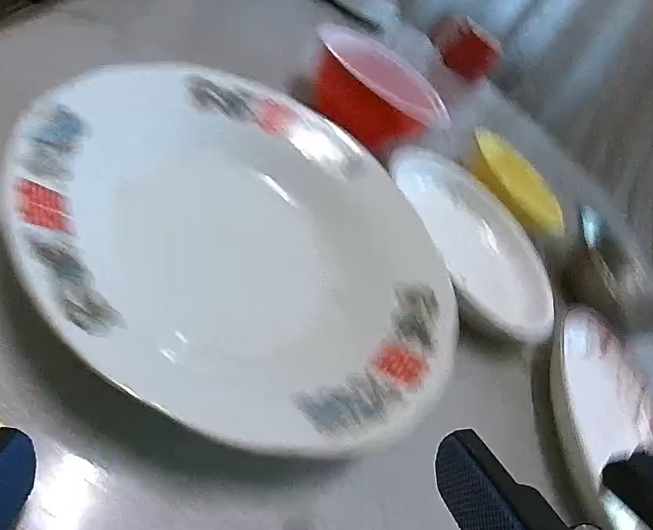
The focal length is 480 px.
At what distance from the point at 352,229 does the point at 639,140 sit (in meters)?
1.991

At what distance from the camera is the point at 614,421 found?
338mm

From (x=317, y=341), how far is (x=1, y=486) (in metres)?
0.142

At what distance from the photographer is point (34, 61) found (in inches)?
8.95

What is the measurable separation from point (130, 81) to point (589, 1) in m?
2.012

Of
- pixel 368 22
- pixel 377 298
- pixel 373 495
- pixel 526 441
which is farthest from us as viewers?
pixel 368 22

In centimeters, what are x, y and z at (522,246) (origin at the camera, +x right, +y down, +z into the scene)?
(15.7, -1.5, 36.2)

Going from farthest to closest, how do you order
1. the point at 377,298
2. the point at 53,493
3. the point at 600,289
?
the point at 600,289, the point at 377,298, the point at 53,493

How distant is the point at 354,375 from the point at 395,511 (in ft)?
0.204

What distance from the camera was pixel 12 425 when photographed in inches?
4.69

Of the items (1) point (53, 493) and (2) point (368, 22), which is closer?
(1) point (53, 493)

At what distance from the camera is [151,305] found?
0.167m

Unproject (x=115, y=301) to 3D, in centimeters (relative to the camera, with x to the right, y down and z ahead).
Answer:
(-6.8, 1.2, 14.7)

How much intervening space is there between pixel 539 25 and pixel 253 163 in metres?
1.905

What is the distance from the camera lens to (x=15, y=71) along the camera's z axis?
0.700ft

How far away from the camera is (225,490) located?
0.484ft

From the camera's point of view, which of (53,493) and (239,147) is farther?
(239,147)

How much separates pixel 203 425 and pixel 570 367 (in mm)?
311

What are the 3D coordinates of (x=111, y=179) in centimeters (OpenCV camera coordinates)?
(-8.7, -3.6, 18.3)

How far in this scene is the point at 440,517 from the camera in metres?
0.190

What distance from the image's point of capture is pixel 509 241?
1.202ft

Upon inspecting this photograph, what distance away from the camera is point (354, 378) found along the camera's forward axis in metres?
0.177
